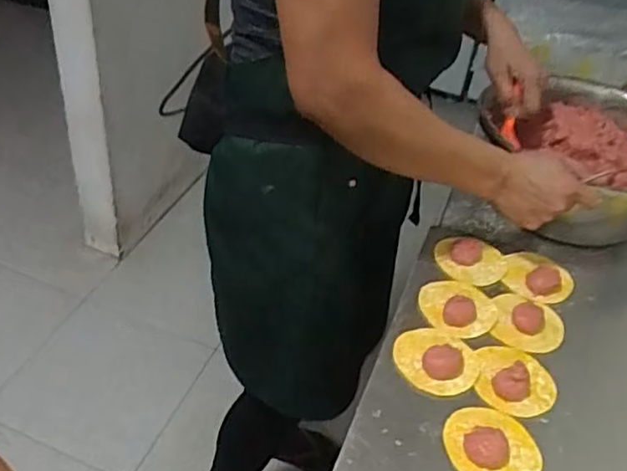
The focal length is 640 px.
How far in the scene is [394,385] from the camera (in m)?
0.624

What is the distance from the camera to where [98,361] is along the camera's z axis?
1658mm

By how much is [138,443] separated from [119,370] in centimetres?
23.7

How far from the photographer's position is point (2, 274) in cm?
173.1

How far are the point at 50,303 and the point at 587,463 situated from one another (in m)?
1.480

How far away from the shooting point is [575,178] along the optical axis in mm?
695

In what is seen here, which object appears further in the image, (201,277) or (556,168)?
(201,277)

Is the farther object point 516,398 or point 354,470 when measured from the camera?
point 516,398

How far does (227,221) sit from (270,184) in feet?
0.320

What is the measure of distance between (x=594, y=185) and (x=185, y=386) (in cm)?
116.8

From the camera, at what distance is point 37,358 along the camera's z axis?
5.380ft

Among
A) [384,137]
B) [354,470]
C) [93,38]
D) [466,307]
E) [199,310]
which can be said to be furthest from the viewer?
[199,310]

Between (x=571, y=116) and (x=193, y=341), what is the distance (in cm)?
117.6

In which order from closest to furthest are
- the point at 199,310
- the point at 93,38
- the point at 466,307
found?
the point at 466,307 → the point at 93,38 → the point at 199,310

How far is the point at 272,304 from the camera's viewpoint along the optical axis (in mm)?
892

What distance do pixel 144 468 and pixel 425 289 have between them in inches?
38.40

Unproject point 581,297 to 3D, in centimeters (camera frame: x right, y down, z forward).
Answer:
(30.4, 7.0, 73.7)

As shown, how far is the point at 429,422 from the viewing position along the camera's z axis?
598 mm

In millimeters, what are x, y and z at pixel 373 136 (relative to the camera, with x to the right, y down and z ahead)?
(57, -95, 617)

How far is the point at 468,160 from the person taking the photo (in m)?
0.659

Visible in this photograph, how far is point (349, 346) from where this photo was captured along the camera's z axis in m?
0.910

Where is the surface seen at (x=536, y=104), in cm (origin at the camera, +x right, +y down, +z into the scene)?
(26.7, -15.7, 77.6)
